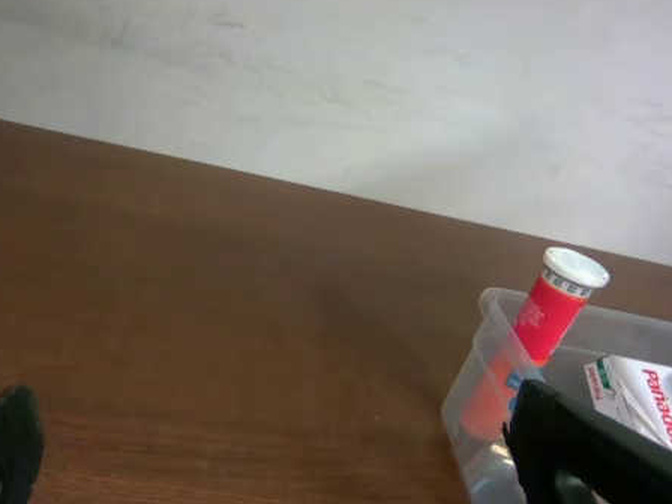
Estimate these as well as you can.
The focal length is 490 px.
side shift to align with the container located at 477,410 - right: 11.8 cm
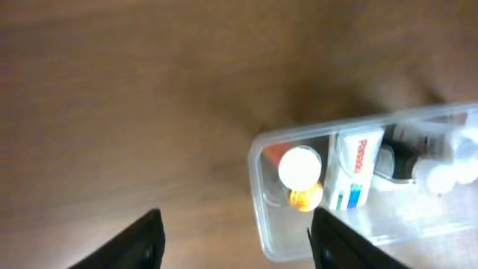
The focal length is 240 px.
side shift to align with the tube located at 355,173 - right: 13.8 cm
